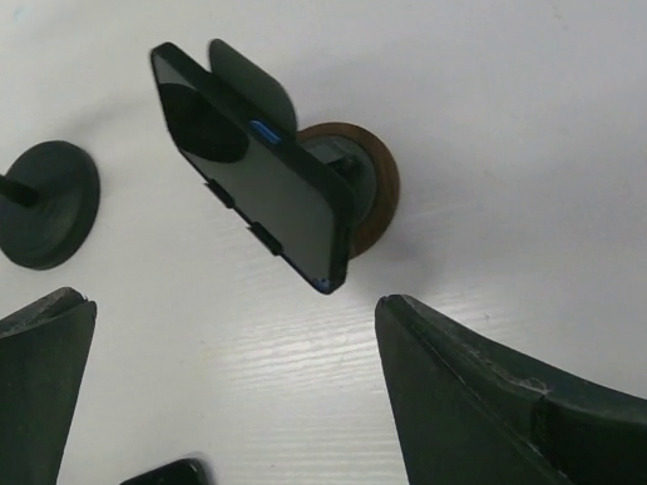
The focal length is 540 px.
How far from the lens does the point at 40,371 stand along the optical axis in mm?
104

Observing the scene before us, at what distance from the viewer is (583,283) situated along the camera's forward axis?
29.3cm

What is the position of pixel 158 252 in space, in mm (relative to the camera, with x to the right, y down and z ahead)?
(-121, 7, 386)

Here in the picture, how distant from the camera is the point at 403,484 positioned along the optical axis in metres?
0.296

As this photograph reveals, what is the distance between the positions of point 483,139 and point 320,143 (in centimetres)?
9.6

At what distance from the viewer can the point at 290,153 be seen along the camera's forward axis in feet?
0.746

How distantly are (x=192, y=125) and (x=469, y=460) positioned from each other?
0.771ft

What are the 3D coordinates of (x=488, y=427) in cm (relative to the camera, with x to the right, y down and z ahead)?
(2.5, 2.9, 8.9)

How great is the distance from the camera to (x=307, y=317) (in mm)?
336

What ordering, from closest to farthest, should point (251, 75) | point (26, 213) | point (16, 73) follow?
point (251, 75) → point (26, 213) → point (16, 73)

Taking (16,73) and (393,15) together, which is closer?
(393,15)

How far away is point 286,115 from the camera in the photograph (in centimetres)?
22.8

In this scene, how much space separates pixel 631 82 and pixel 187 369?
1.008 feet

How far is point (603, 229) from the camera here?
296 millimetres

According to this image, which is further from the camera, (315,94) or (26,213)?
(26,213)

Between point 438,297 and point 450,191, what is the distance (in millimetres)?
62

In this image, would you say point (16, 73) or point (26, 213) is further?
point (16, 73)

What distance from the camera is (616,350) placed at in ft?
0.924

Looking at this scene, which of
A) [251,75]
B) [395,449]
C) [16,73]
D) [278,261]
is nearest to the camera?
[251,75]

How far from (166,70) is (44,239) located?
0.702 feet

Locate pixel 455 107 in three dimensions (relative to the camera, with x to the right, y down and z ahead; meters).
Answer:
(0.078, -0.081, 0.338)

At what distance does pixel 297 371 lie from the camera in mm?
330
